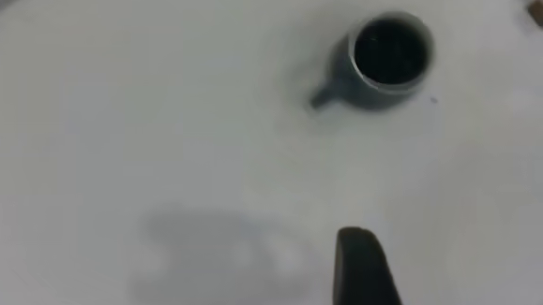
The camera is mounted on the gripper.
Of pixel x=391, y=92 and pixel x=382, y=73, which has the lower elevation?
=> pixel x=382, y=73
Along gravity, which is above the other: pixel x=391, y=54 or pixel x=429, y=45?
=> pixel x=429, y=45
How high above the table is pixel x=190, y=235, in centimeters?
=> 0.0
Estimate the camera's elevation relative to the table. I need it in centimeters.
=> 59.5
